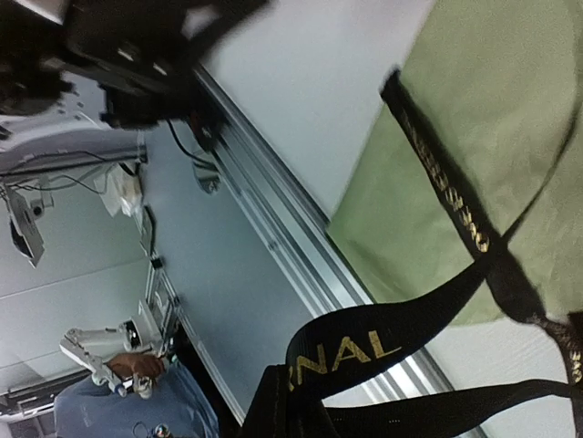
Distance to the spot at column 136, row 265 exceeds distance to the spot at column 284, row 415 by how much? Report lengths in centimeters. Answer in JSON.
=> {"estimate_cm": 168.7}
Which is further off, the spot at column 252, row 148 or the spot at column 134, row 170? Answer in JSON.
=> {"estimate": "spot at column 134, row 170"}
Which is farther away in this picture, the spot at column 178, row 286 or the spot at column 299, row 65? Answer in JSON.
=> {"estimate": "spot at column 178, row 286"}
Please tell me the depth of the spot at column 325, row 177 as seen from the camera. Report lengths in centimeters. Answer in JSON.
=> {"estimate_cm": 32.5}
